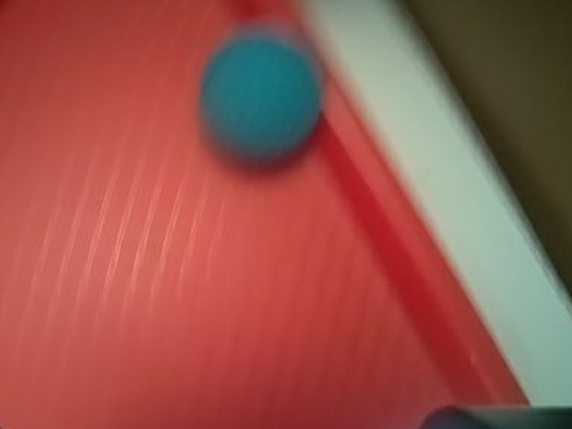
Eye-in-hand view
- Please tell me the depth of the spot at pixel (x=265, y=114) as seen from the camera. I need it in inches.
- Approximately 6.1 inches.
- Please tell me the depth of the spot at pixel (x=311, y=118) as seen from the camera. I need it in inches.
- Approximately 6.4 inches.
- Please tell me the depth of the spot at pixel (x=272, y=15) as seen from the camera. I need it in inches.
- Approximately 7.1 inches.
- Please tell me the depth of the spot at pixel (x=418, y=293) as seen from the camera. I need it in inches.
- Approximately 6.8 inches.
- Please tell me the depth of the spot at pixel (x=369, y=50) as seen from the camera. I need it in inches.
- Approximately 8.1 inches.
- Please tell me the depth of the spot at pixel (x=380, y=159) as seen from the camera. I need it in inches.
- Approximately 6.7 inches.
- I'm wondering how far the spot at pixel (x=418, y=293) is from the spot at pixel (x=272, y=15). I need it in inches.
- Approximately 4.3 inches.
